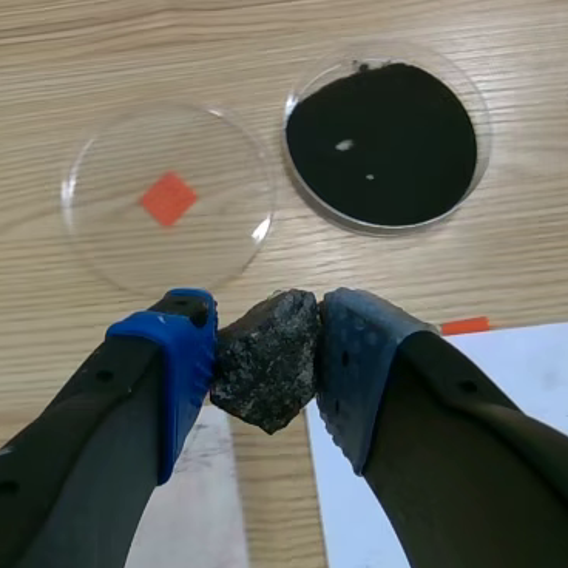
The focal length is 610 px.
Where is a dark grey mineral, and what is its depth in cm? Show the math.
Location: (263, 385)
Endpoints: (258, 426), (276, 293)
Span in pixels = sqrt((276 - 258)^2 + (426 - 293)^2) = 134 px
True span: about 3.0 cm
Depth = focal length * true span / span in pixels = 610 * 3.0 / 134 = 13.7 cm
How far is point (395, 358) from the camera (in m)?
0.104
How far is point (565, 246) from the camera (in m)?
0.253
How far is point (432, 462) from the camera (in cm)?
9.5
